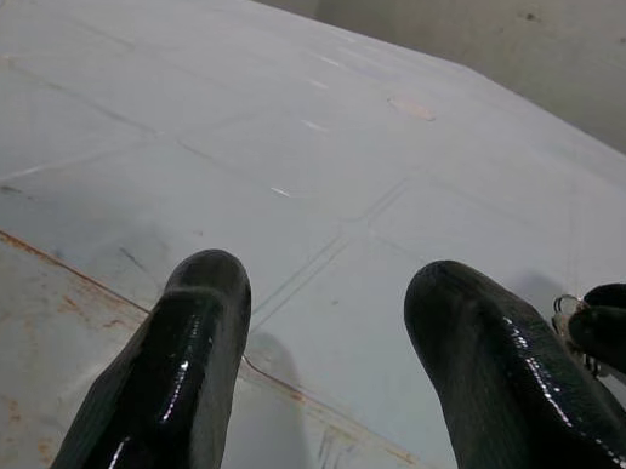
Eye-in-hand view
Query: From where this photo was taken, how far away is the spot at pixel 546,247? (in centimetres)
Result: 27.8 centimetres
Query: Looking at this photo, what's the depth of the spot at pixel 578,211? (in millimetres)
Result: 359 millimetres
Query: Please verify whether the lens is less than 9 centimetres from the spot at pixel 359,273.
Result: No
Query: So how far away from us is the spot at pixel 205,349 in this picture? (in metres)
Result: 0.068 metres
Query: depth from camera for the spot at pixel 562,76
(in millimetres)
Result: 909 millimetres
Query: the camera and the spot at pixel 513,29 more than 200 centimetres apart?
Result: No
